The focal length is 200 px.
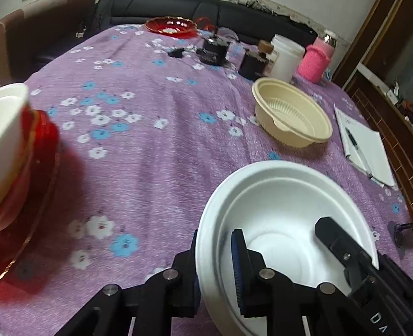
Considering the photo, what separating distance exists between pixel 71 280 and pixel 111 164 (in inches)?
4.92

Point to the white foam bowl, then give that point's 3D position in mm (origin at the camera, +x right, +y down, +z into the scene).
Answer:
(287, 224), at (66, 46, 147)

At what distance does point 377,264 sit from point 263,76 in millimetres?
413

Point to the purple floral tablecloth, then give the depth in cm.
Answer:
(155, 166), 20.7 cm

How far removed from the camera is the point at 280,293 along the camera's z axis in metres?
0.060

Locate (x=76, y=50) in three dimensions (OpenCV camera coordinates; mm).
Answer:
(-329, -303, 350)

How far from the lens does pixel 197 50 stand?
407mm

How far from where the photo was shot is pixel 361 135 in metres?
0.378

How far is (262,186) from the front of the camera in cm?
13.8

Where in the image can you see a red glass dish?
(16, 224)

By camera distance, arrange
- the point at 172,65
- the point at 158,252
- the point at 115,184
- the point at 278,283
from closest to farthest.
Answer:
the point at 278,283, the point at 158,252, the point at 115,184, the point at 172,65

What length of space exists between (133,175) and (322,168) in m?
0.273

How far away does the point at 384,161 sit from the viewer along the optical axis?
1.109 feet

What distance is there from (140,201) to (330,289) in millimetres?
167

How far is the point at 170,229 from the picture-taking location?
0.169 m

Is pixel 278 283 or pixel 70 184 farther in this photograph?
pixel 70 184

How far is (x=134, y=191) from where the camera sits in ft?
0.603

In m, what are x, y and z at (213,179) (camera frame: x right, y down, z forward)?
(0.007, 0.013, 0.214)

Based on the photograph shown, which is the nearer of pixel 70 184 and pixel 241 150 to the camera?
pixel 70 184

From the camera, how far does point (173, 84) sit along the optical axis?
0.312 m
